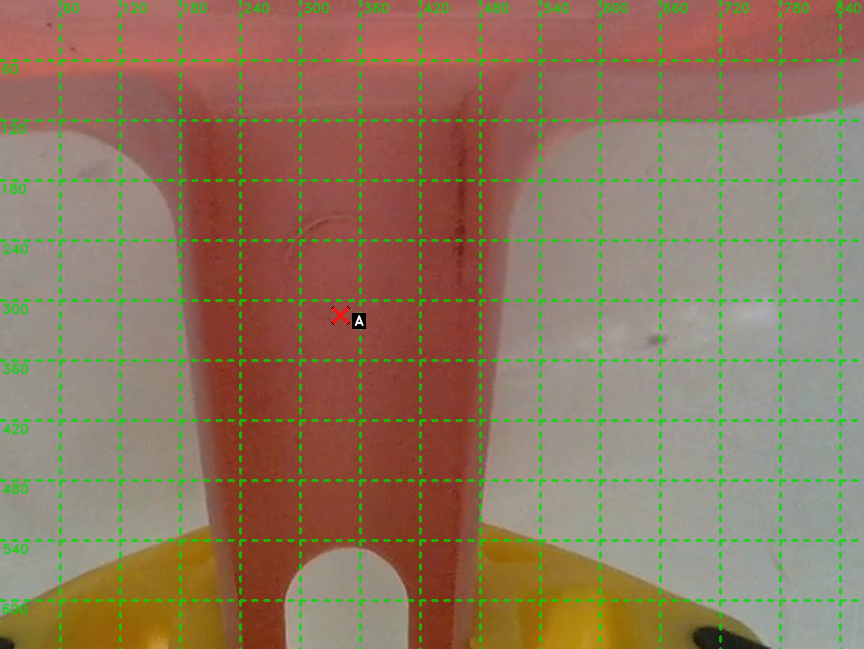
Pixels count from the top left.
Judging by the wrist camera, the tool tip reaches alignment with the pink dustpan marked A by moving up.
